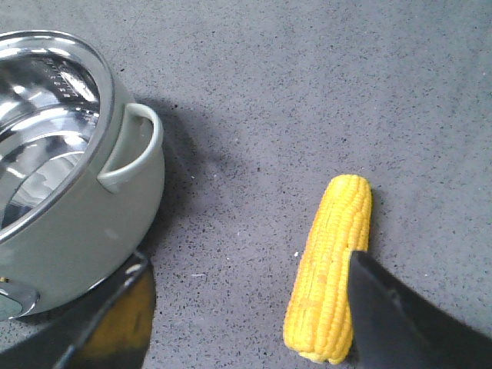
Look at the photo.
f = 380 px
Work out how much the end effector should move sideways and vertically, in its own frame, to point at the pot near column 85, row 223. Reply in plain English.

To center the pot near column 85, row 223 on the tool axis, the gripper moves 12.1 centimeters to the left and 6.2 centimeters down.

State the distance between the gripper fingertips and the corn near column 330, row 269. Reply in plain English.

18.6 centimeters from the fingertips.

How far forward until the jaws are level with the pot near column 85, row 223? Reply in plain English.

I'd say 15.6 centimeters.

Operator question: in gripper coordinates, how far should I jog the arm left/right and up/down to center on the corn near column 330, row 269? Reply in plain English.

You'd move 6.4 centimeters to the right and 9.7 centimeters down.

